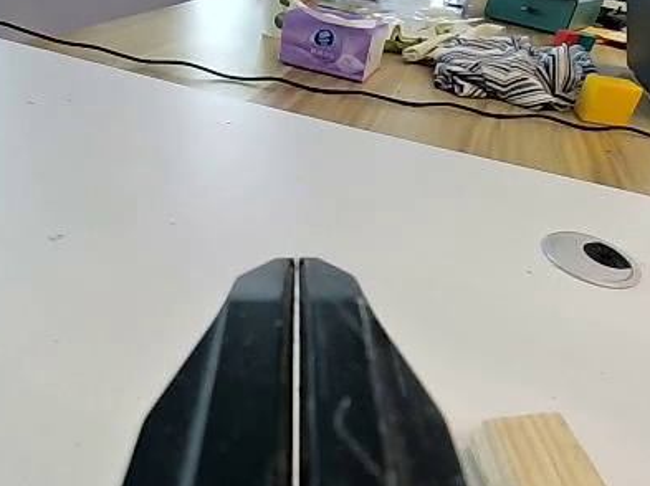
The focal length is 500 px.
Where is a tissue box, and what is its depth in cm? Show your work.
Position in the image: (323, 40)
Endpoints: (282, 30), (381, 54)
Size in pixels = √((381 − 282)² + (54 − 30)²) = 102 px
Physical size ≈ 13.1 cm
Distance from the camera = focal length × physical size ÷ size in pixels = 500 × 13.1 ÷ 102 = 64.2 cm
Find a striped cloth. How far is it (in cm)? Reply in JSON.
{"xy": [503, 68], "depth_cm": 64.4}
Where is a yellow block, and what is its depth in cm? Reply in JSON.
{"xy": [609, 101], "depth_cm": 59.5}
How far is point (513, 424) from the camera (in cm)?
19.9
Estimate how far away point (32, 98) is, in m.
0.436
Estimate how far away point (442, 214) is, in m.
0.351
